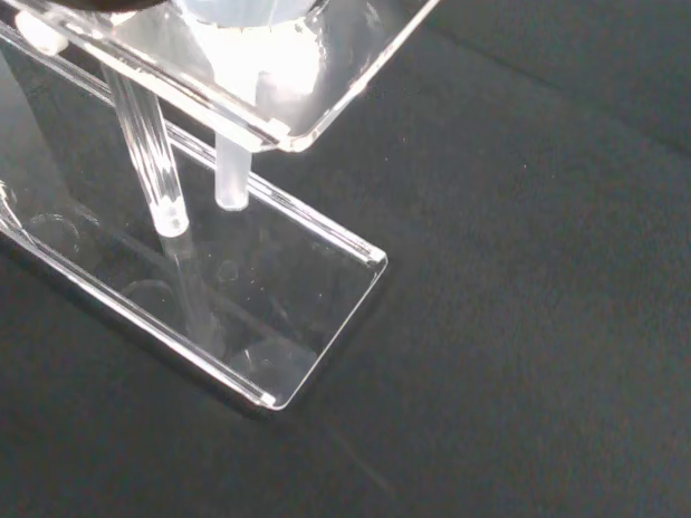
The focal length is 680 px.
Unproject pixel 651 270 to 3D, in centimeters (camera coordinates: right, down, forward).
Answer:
(16.0, 0.6, 35.9)

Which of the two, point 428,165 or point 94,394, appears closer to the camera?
point 94,394

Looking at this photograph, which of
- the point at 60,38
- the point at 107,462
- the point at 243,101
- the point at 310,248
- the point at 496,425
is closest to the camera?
the point at 243,101

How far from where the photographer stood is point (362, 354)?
324 millimetres

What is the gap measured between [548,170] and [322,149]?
0.13 meters

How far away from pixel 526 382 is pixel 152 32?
0.779 ft

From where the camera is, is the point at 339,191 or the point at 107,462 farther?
the point at 339,191

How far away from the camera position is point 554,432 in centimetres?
31.4

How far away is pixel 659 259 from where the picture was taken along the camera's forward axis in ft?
1.19

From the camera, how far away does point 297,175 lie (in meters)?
0.37

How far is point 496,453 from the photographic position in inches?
12.11

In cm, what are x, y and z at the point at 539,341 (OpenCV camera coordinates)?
(9.5, 4.0, 33.5)

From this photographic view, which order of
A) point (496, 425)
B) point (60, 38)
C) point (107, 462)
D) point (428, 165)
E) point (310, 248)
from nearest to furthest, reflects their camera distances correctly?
point (60, 38) < point (107, 462) < point (496, 425) < point (310, 248) < point (428, 165)

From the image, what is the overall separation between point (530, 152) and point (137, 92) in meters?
0.23

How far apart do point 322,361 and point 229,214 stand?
92mm

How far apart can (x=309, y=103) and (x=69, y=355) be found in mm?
213

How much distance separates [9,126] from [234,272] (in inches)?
5.84

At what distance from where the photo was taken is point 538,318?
0.34 metres

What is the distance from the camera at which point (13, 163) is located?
0.36m

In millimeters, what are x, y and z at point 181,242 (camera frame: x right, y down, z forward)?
(-82, -8, 342)

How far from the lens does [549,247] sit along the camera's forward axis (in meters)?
0.36

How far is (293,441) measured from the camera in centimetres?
30.2

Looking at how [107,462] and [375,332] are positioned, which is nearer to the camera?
[107,462]
